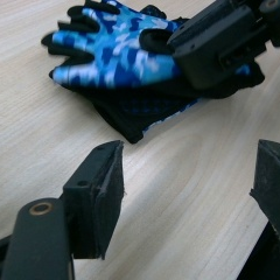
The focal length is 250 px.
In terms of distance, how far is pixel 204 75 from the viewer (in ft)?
0.40

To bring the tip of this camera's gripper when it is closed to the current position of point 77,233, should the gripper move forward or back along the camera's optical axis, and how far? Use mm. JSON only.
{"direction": "back", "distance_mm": 41}

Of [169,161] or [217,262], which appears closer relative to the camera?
[217,262]

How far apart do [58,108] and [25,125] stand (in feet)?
0.07

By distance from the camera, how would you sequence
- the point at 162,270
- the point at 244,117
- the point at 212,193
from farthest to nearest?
the point at 244,117, the point at 212,193, the point at 162,270

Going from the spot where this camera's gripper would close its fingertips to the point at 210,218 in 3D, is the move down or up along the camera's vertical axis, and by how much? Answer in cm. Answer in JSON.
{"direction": "down", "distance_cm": 3.5}

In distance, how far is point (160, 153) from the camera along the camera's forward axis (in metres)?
0.15

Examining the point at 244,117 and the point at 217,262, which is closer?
the point at 217,262

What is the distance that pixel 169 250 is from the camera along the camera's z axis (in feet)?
0.41

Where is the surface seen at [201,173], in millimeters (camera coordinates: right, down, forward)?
(36, 20, 147)

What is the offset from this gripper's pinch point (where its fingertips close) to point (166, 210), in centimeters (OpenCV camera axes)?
(-0.9, 3.0, 2.3)

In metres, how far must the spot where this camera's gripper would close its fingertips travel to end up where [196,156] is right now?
0.04

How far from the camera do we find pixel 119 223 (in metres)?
0.13

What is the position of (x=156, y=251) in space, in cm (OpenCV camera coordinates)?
(0.9, 5.5, 12.4)

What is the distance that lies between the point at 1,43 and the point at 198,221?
173 millimetres

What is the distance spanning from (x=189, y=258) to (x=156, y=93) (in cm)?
9.5

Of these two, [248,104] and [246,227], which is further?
[248,104]

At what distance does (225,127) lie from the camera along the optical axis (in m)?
0.17

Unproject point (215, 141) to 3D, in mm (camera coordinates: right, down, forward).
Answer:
(49, 1, 159)

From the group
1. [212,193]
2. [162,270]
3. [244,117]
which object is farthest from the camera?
[244,117]

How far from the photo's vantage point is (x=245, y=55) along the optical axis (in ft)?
0.37

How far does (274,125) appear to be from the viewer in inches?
6.70

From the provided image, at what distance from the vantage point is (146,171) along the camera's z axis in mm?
144

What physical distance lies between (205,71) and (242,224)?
8.4 cm

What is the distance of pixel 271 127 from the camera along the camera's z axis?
0.17m

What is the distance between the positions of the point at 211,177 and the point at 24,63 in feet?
0.47

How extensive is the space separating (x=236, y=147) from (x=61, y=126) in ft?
0.36
